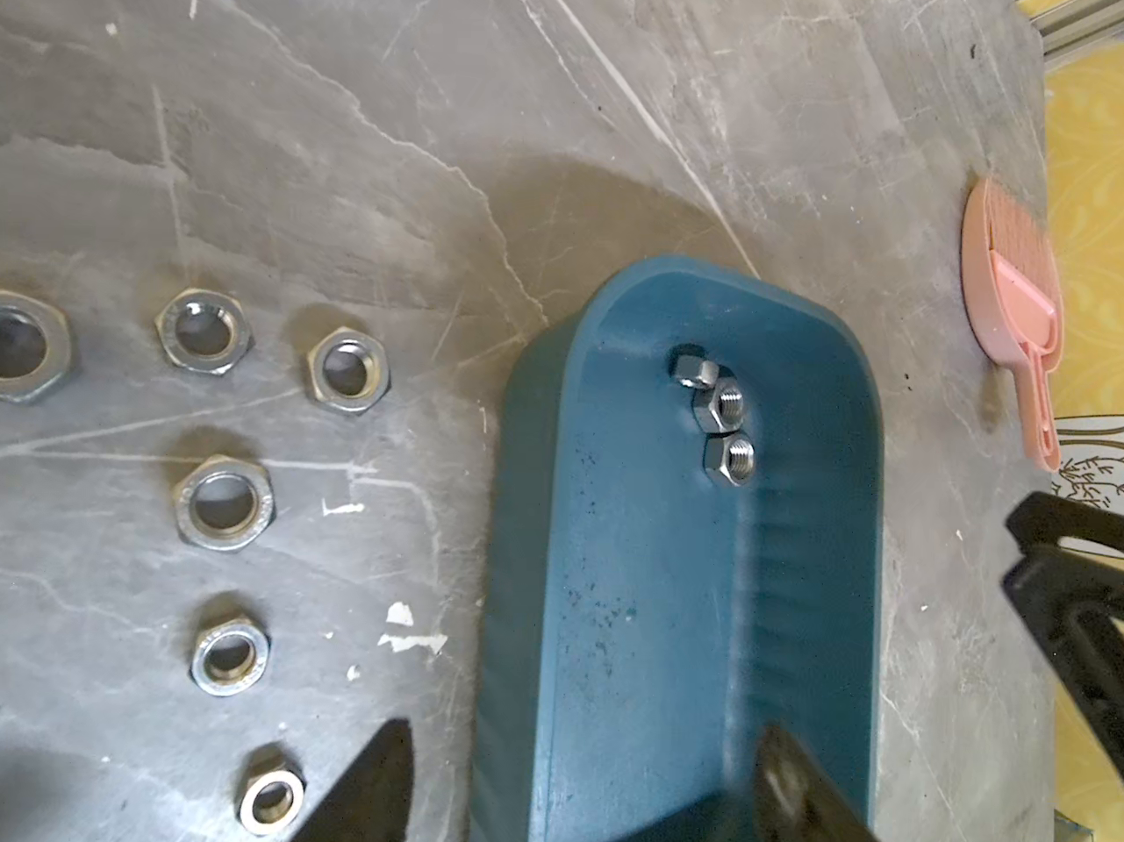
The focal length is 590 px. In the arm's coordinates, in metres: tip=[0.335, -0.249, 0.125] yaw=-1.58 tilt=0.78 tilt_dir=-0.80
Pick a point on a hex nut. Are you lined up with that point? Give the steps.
Hex nut: at (204, 318)
Spot straight below the gripper: (364, 600)
Offset right in the image ≈ -0.047 m
Offset up in the image ≈ 0.082 m
Image right, in the arm's axes = (cos(yaw), sin(yaw)) = (cos(-1.58), sin(-1.58)) = (-0.009, -1.000)
Image up, in the arm's axes = (-sin(yaw), cos(yaw)) = (1.000, -0.009)
Move = offset right × image right + offset up × image up = -0.047 × (-0.009, -1.000) + 0.082 × (1.000, -0.009) = (0.082, 0.046) m
Goal = tip + move = (0.335, -0.249) + (0.082, 0.046) = (0.417, -0.203) m
Distance to move = √(0.082² + 0.046²) = 0.094 m
Lined up (within 0.02 m)? 0.094 ≥ 0.02, so no
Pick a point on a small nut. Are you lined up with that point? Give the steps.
Small nut: at (350, 359)
Spot straight below the gripper: (364, 600)
Offset right in the image ≈ -0.007 m
Offset up in the image ≈ 0.074 m
Image right, in the arm's axes = (cos(yaw), sin(yaw)) = (cos(-1.58), sin(-1.58)) = (-0.009, -1.000)
Image up, in the arm's axes = (-sin(yaw), cos(yaw)) = (1.000, -0.009)
Move = offset right × image right + offset up × image up = -0.007 × (-0.009, -1.000) + 0.074 × (1.000, -0.009) = (0.074, 0.006) m
Goal = tip + move = (0.335, -0.249) + (0.074, 0.006) = (0.409, -0.243) m
Distance to move = √(0.074² + 0.006²) = 0.074 m
Lined up (within 0.02 m)? 0.074 ≥ 0.02, so no
